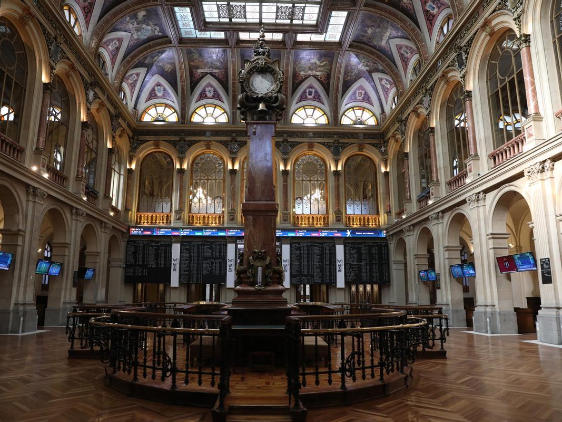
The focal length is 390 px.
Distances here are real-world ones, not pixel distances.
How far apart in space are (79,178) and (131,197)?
6.40 meters

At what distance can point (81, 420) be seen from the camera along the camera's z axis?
13.7ft

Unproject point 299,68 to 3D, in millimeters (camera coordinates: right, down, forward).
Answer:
(1091, -8505, 23343)

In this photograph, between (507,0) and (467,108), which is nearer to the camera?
(507,0)

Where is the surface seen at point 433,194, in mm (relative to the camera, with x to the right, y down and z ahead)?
(6512, -708, 16824)

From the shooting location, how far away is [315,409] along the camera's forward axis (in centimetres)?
481

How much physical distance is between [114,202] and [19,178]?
9400 mm

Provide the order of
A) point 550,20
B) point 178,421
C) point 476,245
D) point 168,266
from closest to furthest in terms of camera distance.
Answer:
1. point 178,421
2. point 550,20
3. point 476,245
4. point 168,266

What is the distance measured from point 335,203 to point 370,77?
7.82 meters

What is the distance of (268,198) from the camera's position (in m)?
7.68

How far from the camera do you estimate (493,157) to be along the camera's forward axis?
13.1 meters

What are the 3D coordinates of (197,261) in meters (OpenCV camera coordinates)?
(-4.61, 2.77, 21.37)

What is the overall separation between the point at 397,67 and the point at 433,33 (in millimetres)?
3871

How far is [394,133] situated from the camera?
21.6m

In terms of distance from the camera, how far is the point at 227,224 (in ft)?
72.6

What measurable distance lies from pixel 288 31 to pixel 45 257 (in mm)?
19192

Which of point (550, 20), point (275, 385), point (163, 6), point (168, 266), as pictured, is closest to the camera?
point (275, 385)

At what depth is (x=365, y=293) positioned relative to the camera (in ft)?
74.0

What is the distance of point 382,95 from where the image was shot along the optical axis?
23439 mm

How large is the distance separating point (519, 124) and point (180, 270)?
55.1ft

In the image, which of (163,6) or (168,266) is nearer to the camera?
(163,6)

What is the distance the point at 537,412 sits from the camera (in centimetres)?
452

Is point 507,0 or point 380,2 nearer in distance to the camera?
point 507,0
